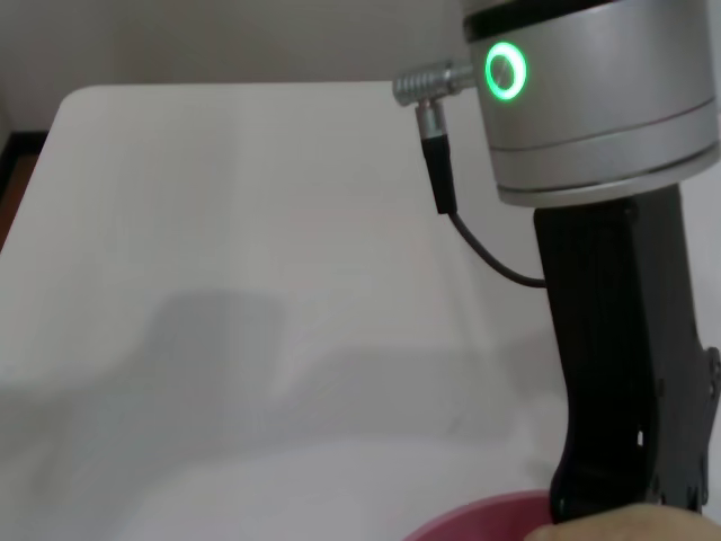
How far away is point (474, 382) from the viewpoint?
39.6 centimetres

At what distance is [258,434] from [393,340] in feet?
0.328

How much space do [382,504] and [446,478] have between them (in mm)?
36

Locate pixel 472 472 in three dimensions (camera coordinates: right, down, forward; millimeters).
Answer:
(54, 104, 354)

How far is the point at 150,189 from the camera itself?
514 millimetres

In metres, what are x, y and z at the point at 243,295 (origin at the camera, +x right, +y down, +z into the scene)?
(-0.080, 0.015, 0.439)

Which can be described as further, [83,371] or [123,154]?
[123,154]

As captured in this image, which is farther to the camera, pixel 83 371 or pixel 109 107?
pixel 109 107

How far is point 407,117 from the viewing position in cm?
60.1

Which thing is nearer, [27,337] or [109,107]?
[27,337]

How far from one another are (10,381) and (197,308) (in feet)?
0.361

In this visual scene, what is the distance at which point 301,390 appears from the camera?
15.25 inches

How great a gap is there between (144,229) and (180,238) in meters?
0.028

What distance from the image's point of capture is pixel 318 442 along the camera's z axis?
1.194 ft

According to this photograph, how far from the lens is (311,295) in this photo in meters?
0.441

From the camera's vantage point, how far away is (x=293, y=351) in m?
0.408

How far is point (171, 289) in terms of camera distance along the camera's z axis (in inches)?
17.35
